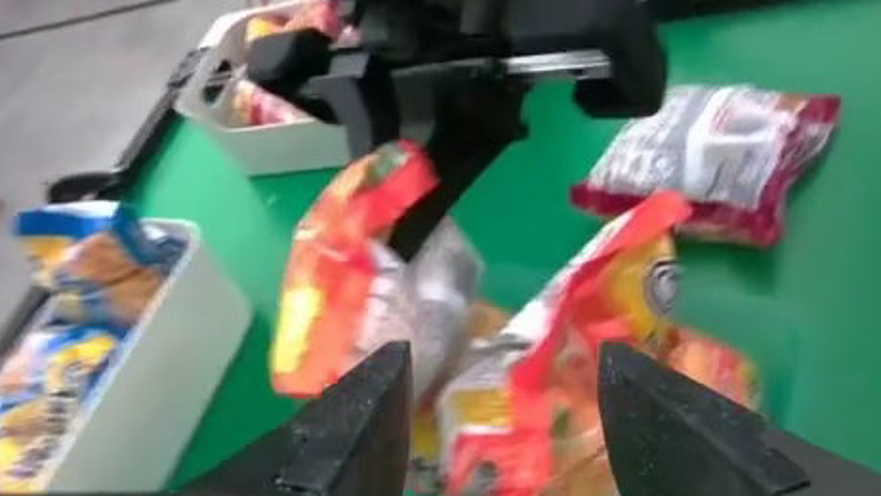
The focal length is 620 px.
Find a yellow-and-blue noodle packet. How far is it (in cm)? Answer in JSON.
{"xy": [103, 260], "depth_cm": 36.5}
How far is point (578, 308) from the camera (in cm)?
20.6
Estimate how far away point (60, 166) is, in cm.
256.8
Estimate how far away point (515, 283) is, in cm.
39.0
